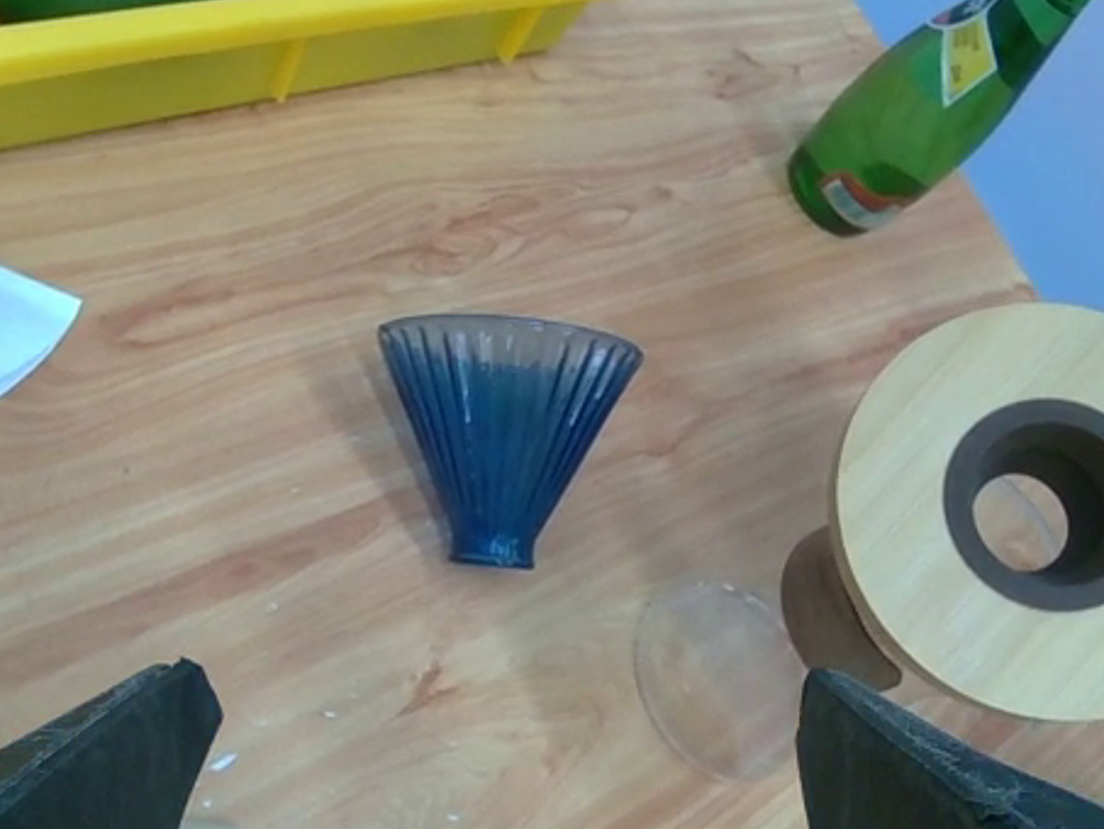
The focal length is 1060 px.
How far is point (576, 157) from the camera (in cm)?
50.0
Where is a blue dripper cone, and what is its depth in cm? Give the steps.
Position in the image: (508, 381)
Opposite edges: (509, 318), (509, 566)
Size in pixels = 566 - 318 = 248 px
Physical size ~ 8.5 cm
Depth = focal length * physical size / size in pixels = 1060 * 8.5 / 248 = 36.3 cm
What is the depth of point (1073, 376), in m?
0.30
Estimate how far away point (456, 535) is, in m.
0.37
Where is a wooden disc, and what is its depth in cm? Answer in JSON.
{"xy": [1032, 388], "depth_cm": 29.8}
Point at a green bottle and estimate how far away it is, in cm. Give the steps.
Position in the image: (924, 103)
Opposite edges: (906, 35), (996, 125)
Size in pixels = sqrt((996 - 906)**2 + (125 - 35)**2) = 127 px
Physical size ~ 6.1 cm
Depth = focal length * physical size / size in pixels = 1060 * 6.1 / 127 = 50.9 cm
